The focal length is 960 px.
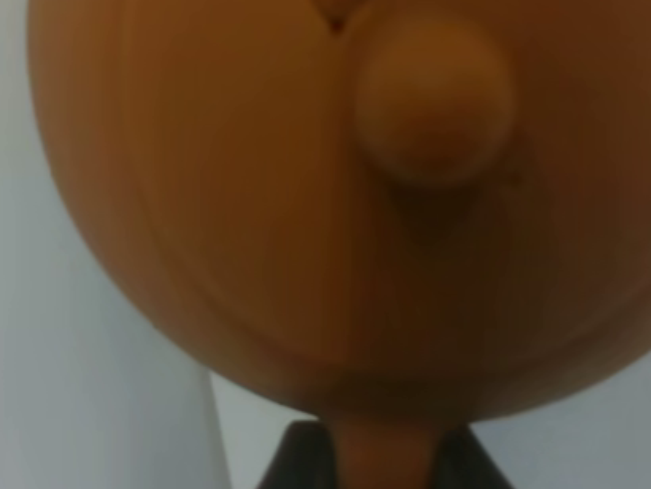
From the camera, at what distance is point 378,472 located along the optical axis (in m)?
0.098

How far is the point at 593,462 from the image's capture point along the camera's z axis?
0.200 metres

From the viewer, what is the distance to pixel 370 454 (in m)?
0.098

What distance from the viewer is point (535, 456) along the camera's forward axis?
21.0cm

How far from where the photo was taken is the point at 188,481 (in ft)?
0.977

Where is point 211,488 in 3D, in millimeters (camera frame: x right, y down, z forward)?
(-34, 74, 300)

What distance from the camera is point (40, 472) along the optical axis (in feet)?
0.925

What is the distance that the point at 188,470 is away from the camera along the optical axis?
29.6 centimetres

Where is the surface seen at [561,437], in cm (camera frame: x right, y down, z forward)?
(4.9, 4.0, 20.4)

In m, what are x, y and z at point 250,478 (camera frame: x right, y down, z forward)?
(-0.022, 0.068, 0.289)

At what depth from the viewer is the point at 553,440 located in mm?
205

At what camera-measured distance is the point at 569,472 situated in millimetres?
205
